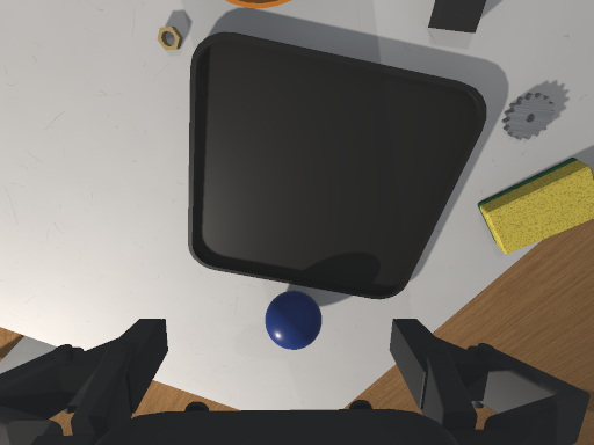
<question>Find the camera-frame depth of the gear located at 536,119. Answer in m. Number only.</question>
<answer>0.283</answer>
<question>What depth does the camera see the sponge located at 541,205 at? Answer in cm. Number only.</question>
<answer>30.6</answer>
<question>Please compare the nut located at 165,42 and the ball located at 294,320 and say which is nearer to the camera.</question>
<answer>nut</answer>
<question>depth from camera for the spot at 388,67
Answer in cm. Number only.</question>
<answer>26.4</answer>
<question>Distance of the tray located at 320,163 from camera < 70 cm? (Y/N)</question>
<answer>Y.</answer>
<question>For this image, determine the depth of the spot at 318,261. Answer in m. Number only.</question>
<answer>0.382</answer>
